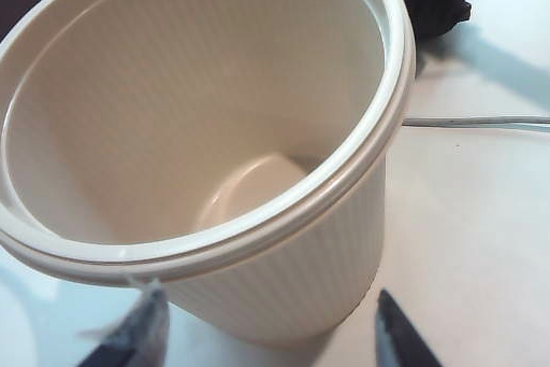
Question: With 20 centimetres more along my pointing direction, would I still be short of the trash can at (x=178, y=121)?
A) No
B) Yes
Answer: B) Yes

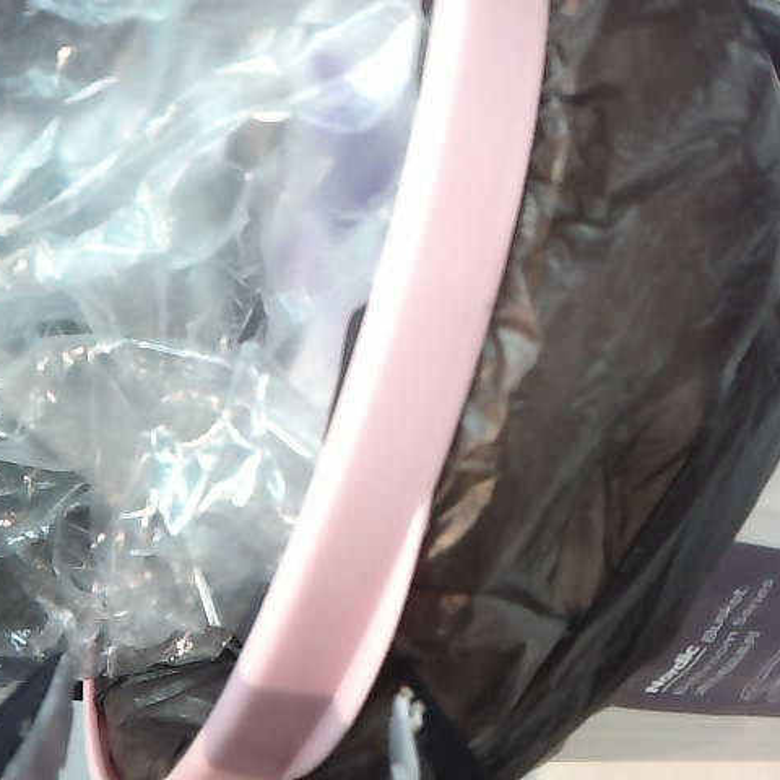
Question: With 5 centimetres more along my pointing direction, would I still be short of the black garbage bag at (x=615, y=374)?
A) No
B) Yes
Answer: A) No

